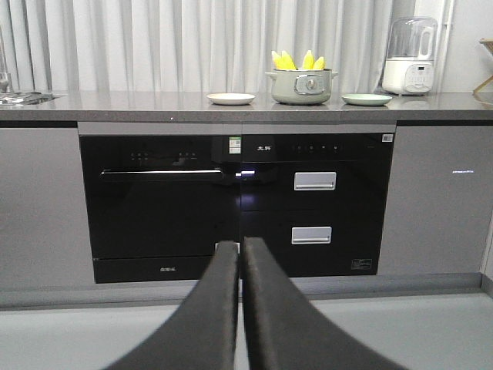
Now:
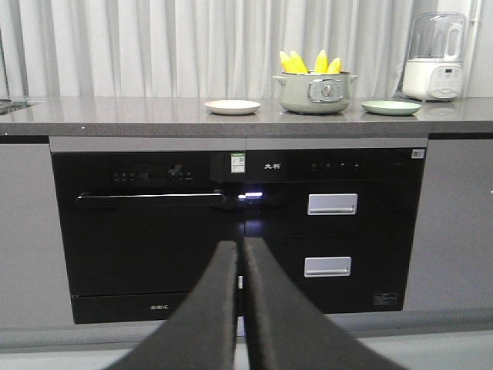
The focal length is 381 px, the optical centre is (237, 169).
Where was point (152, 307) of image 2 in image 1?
[161, 269]
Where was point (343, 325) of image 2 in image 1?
[326, 288]
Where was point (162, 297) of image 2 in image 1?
[170, 260]
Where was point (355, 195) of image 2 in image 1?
[334, 173]
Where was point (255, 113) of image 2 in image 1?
[250, 104]
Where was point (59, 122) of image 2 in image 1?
[86, 110]
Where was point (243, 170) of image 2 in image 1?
[239, 152]
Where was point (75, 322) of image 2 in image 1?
[96, 282]
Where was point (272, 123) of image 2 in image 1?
[263, 111]
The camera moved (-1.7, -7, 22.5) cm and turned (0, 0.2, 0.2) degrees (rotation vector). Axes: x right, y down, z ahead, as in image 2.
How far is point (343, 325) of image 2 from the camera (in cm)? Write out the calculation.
Match in image 1: (326, 288)
Lens distortion: small
Without the rotation = (326, 288) rotated by (0, -0.2, -0.2) degrees = (325, 288)
Disparity in y = 288 - 325 = -37 px
Pixels from centre = 288 - 169 = 119 px
Depth = (focal length * move down - pixels from centre * move ahead) / disparity = (381 * (-7) - 119 * 22.5) / (-37) = (-2667 - 2677.5) / (-37) = -5344.5 / (-37) = 144.4 cm
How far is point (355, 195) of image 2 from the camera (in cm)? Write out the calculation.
Match in image 1: (334, 173)
Lens distortion: small
Without the rotation = (334, 173) rotated by (0, -0.2, -0.2) degrees = (333, 173)
Disparity in x = 333 - 355 = -22 px
Pixels from centre = 333 - 237 = 96 px
Depth = (focal length * move right - pixels from centre * move ahead) / disparity = (381 * (-1.7) - 96 * 22.5) / (-22) = (-647.7 - 2160) / (-22) = -2807.7 / (-22) = 127.6 cm
